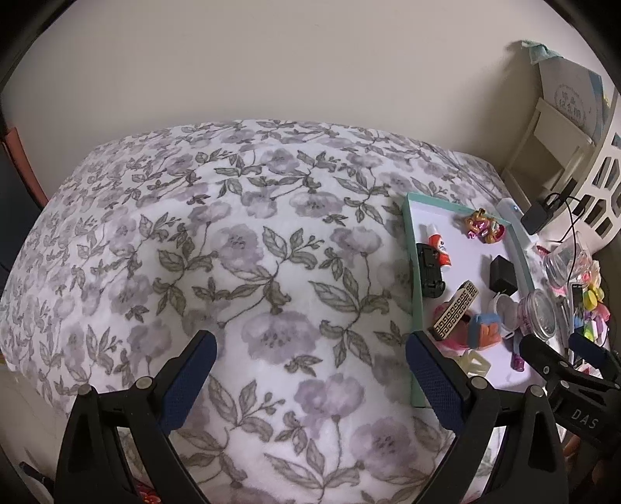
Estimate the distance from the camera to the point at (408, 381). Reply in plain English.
Around 218mm.
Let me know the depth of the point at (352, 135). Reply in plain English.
Estimated at 466mm.
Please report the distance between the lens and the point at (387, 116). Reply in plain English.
476mm or so.
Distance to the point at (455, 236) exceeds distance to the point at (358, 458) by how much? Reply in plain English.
Around 152mm, I think.
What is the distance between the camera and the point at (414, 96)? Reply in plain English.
Estimated at 419mm.
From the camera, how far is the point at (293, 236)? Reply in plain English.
Its depth is about 310mm.
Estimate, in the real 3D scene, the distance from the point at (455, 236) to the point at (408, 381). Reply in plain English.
~237mm
